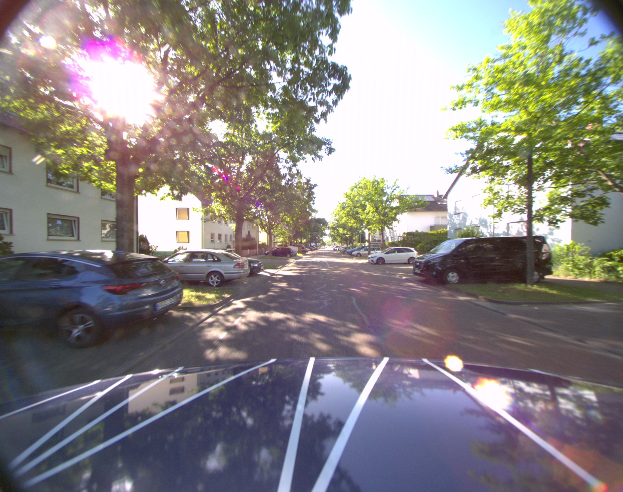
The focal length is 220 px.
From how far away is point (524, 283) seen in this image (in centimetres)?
870

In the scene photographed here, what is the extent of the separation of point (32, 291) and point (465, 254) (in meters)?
11.3

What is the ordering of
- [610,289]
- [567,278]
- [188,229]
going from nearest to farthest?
[610,289], [567,278], [188,229]

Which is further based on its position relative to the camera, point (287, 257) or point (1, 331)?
point (287, 257)

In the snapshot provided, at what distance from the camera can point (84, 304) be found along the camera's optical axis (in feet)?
10.7

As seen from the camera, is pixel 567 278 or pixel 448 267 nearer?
pixel 448 267

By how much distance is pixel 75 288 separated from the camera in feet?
11.0

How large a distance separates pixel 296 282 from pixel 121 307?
23.2ft

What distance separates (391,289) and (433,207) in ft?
103

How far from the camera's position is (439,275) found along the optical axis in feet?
28.0

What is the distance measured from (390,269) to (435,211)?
22505 mm

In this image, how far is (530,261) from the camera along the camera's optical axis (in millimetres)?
7053

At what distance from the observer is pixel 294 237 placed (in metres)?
47.0

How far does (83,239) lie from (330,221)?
45131mm

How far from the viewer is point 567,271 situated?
9.69 metres

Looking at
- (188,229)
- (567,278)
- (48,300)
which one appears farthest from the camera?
(188,229)

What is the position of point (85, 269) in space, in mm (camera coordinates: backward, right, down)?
(-3521, -3652, 344)

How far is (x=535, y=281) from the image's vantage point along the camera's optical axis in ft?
28.0

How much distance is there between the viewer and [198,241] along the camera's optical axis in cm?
2657

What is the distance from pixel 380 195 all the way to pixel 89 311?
820 inches

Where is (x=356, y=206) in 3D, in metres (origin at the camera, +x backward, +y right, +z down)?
(-27.60, 5.48, -5.31)

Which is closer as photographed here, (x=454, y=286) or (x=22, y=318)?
(x=22, y=318)

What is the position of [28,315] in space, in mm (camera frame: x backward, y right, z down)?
(-3232, -4199, 988)
